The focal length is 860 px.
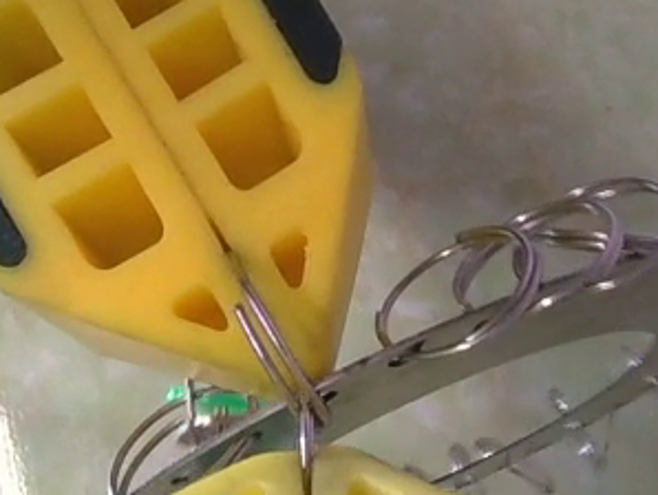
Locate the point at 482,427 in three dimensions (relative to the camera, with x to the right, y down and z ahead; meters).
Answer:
(0.051, 0.060, 0.301)

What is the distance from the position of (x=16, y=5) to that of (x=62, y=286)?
35 millimetres

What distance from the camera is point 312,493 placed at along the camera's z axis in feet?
0.271

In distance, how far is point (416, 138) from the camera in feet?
1.180

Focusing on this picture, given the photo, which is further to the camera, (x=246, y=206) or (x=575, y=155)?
(x=575, y=155)

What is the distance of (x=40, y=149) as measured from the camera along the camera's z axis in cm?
10.4

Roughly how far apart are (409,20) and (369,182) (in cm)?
29.4

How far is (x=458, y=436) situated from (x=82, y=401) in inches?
5.28

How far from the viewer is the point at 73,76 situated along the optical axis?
10.1cm

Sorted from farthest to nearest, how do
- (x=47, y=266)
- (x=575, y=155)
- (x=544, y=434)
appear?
(x=575, y=155), (x=544, y=434), (x=47, y=266)

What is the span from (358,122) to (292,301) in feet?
0.076

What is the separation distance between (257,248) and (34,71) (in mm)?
39

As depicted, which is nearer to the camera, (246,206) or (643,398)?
(246,206)

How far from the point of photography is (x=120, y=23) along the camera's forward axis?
4.00 inches

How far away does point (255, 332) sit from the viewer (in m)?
0.102

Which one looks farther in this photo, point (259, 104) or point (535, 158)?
point (535, 158)

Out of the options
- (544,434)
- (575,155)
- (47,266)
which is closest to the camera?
(47,266)

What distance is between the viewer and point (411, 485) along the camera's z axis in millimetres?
84

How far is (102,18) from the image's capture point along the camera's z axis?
0.333ft

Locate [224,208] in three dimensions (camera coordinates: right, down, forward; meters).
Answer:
(-0.013, -0.005, 0.102)

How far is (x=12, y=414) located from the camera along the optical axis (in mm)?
316

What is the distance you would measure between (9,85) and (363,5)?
309mm

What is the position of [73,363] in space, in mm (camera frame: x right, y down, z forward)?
(-95, 43, 323)
